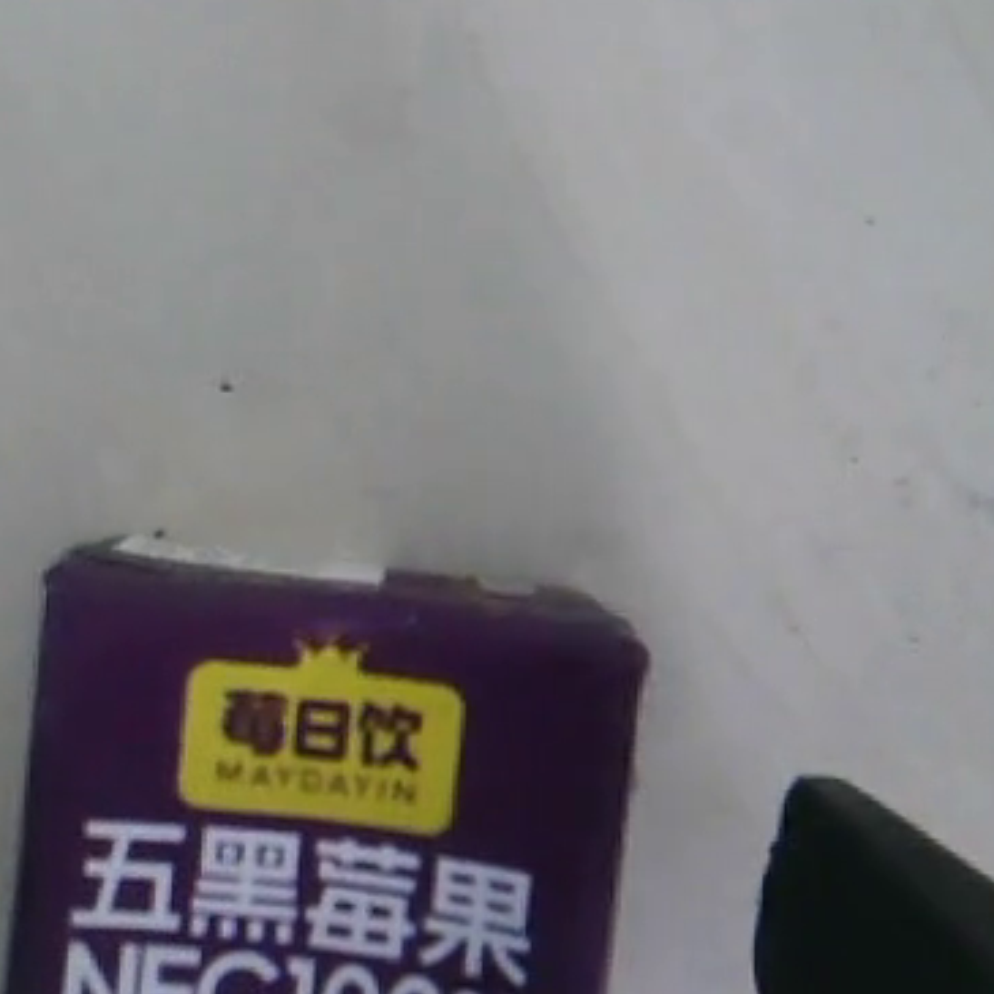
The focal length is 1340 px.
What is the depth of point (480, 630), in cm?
10.7
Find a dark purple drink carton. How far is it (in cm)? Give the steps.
Pixel: (319, 897)
Opposite edges: (20, 875), (608, 936)
Size in pixels = √((608 − 20)² + (936 − 875)²) = 591 px
Physical size ≈ 4.8 cm
Depth = focal length × physical size / size in pixels = 1340 × 4.8 / 591 = 10.9 cm
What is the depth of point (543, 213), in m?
0.139
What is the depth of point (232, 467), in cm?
14.1
